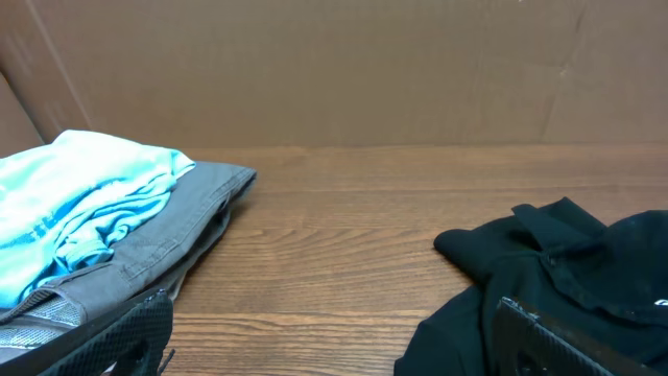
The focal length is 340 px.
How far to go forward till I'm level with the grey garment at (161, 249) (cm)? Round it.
About 16 cm along the axis.

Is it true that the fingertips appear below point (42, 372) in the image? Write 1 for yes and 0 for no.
0.

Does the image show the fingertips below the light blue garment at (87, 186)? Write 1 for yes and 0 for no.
1.

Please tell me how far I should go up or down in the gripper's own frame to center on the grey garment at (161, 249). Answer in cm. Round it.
It's 10 cm down.

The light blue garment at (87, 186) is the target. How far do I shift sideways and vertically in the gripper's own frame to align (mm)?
Move 227 mm left and 60 mm down.

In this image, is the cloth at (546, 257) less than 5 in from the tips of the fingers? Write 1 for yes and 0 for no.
0

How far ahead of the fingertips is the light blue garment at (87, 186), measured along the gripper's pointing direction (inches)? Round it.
Approx. 8 in.

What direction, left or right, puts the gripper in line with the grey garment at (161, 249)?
Left, judging by the image.

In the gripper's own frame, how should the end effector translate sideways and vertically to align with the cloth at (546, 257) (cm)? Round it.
You'd move 20 cm right and 13 cm down.

